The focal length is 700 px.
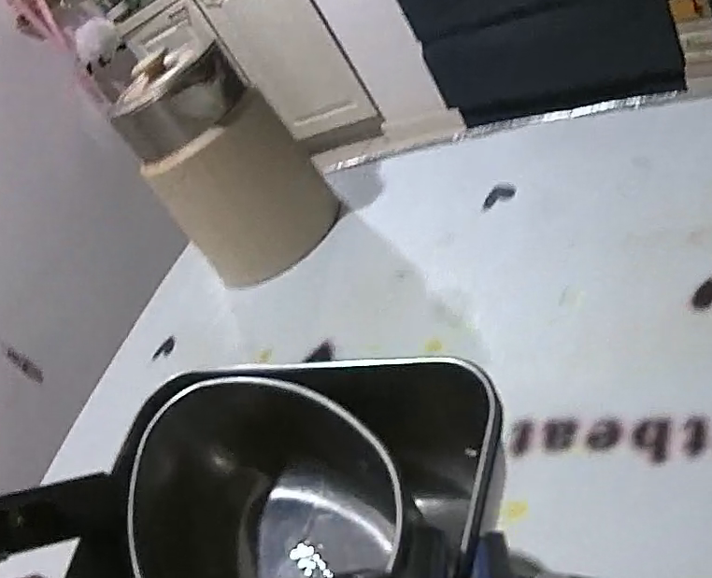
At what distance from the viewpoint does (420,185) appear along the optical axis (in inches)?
25.08

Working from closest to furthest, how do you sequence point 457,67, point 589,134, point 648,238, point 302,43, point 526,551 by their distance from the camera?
point 526,551 < point 648,238 < point 589,134 < point 457,67 < point 302,43

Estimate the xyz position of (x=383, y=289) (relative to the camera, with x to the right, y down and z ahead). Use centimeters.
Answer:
(2.2, 0.1, 54.7)

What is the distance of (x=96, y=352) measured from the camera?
1.183 meters

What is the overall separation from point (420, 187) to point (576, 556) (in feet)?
1.324

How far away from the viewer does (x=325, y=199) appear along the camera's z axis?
680mm

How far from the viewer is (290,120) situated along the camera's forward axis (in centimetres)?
271.7

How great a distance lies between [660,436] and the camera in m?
0.325

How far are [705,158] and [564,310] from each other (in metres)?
0.172

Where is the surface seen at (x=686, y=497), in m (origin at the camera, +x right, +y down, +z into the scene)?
(0.157, 0.098, 0.294)

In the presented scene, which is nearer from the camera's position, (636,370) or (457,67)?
(636,370)

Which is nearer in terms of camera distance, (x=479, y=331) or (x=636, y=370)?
(x=636, y=370)

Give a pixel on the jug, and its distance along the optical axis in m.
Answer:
(229, 192), 0.610 m

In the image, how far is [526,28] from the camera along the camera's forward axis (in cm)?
89.0

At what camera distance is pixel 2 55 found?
1.067 meters

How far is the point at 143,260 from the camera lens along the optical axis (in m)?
1.283

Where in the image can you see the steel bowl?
(277, 492)

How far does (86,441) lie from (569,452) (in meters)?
0.486

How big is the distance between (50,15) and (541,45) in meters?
0.850
